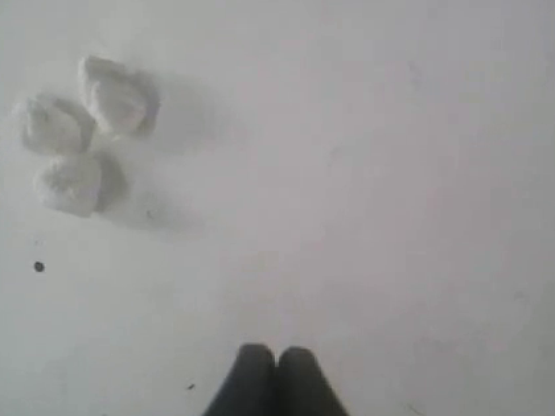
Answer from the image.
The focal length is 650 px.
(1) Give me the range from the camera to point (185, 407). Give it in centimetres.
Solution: About 24.4 cm
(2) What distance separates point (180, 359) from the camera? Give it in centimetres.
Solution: About 24.2 cm
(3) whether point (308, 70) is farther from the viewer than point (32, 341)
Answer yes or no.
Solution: No
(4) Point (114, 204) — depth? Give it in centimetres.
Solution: About 24.0 cm
